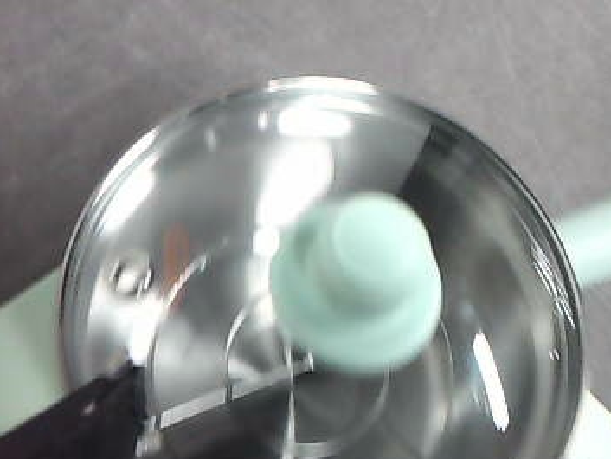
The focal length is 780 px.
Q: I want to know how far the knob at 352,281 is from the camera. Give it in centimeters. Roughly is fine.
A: Approx. 20 centimeters
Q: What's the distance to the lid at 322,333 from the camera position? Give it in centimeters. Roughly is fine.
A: Approx. 21 centimeters
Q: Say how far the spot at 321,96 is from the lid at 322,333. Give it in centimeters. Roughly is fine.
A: Approx. 9 centimeters
